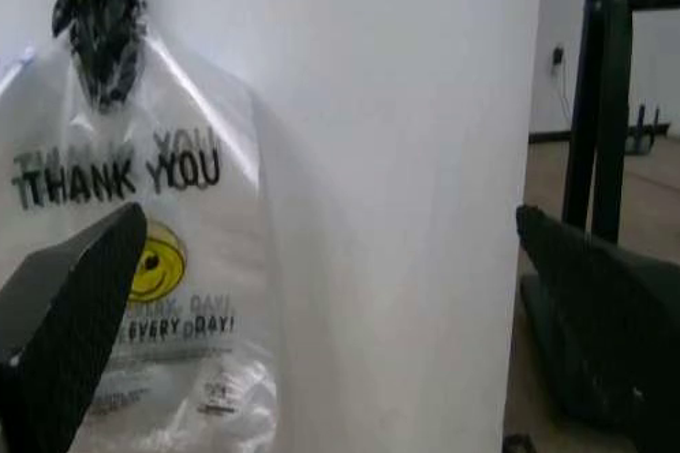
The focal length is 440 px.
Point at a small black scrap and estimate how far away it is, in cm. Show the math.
Pixel: (103, 10)
Edges: (52, 26), (144, 26)
Size in the image = 144 - 52 = 92 px
Actual size: about 9.2 cm
Distance from the camera = focal length * actual size / size in the image = 440 * 9.2 / 92 = 44.0 cm
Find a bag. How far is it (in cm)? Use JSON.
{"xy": [85, 131], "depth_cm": 48.7}
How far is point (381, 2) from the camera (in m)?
0.510
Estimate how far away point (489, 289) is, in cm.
59.8
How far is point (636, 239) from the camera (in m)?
1.538
